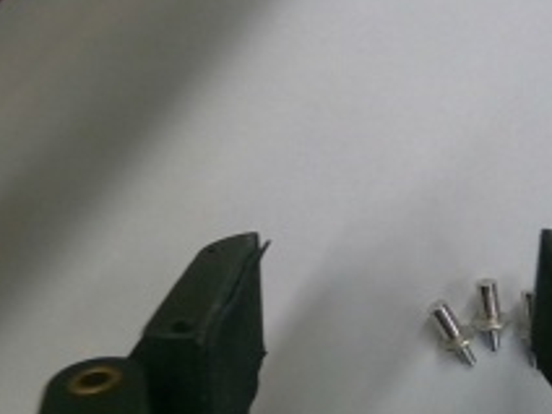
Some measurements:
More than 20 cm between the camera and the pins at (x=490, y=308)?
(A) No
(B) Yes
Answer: (A) No
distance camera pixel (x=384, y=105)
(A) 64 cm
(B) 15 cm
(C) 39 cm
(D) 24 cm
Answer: (B) 15 cm
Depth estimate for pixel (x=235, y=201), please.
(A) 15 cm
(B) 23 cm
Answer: (A) 15 cm
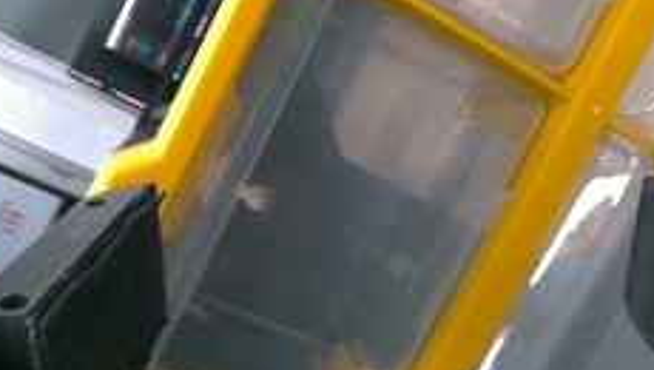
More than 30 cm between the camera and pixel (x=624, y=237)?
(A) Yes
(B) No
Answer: (B) No
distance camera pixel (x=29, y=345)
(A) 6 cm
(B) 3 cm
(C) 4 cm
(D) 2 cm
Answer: (A) 6 cm
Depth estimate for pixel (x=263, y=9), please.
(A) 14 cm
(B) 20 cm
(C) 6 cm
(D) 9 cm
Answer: (A) 14 cm
